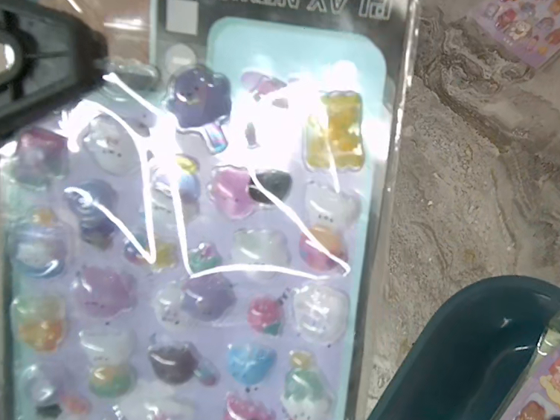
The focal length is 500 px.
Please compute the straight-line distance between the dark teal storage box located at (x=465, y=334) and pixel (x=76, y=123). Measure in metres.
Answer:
0.208
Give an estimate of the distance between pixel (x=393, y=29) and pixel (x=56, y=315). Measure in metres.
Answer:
0.107
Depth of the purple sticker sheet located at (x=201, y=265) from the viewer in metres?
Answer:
0.130
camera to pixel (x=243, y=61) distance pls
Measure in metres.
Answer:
0.114
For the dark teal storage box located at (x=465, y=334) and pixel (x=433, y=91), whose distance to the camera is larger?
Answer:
pixel (x=433, y=91)
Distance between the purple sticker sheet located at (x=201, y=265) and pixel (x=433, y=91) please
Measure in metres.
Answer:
0.330
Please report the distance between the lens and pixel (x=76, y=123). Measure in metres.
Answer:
0.128
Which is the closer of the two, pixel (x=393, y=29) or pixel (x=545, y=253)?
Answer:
pixel (x=393, y=29)
